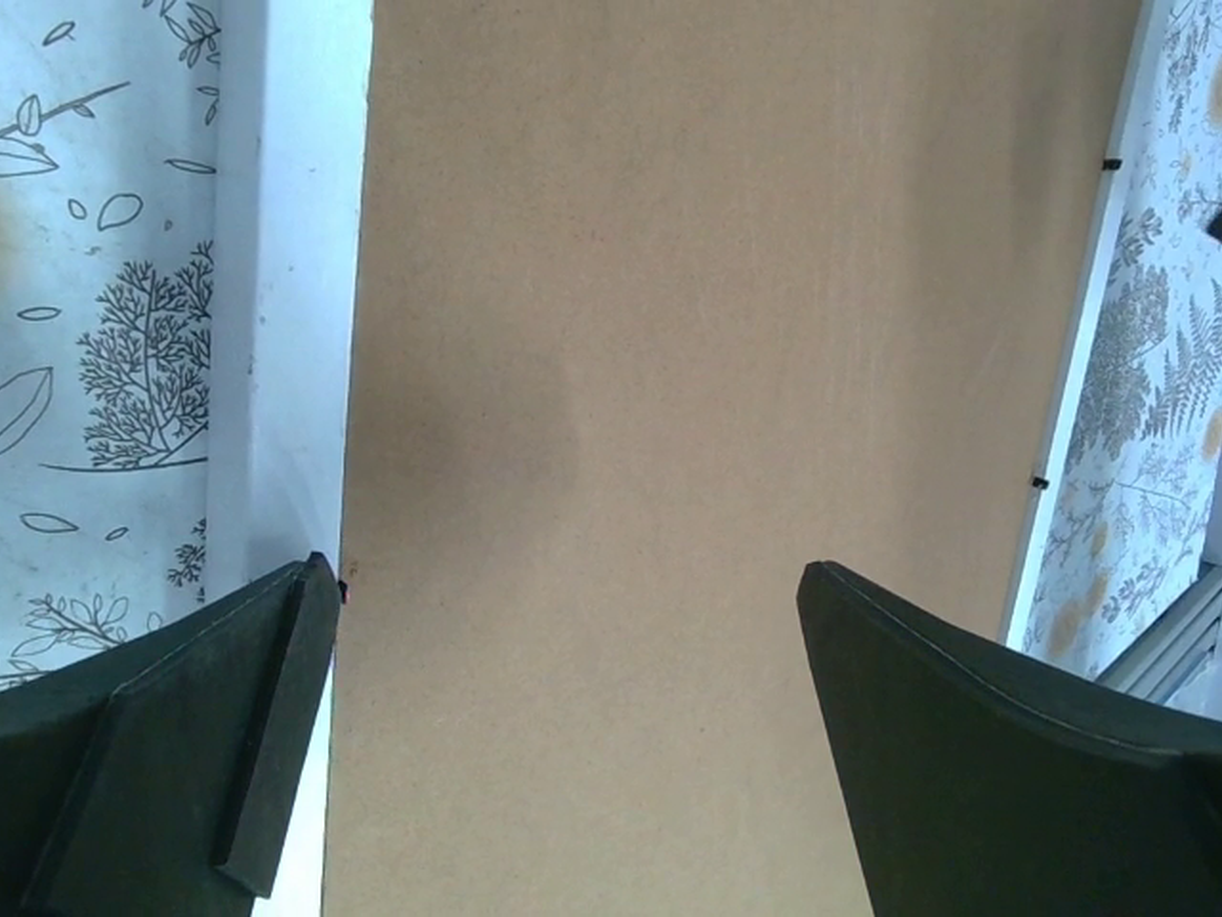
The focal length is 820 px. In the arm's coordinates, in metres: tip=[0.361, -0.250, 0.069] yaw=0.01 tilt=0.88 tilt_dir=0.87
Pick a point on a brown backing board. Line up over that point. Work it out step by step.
Brown backing board: pixel (726, 209)
Going straight down, the gripper lands at: (463, 522)
Error right in the picture: about 0.074 m
Error up in the picture: about 0.067 m
Picture right, in the arm's axes = (cos(yaw), sin(yaw)) = (cos(0.01), sin(0.01)) = (1.000, 0.010)
Picture up, in the arm's axes = (-sin(yaw), cos(yaw)) = (-0.010, 1.000)
Move = error right * picture right + error up * picture up = 0.074 * (1.000, 0.010) + 0.067 * (-0.010, 1.000) = (0.073, 0.068) m
Goal = tip + move = (0.361, -0.250) + (0.073, 0.068) = (0.434, -0.182) m
Distance to move = sqrt(0.073^2 + 0.068^2) = 0.100 m
Lined up before the move (within 0.02 m)? 0.100 >= 0.02, so no
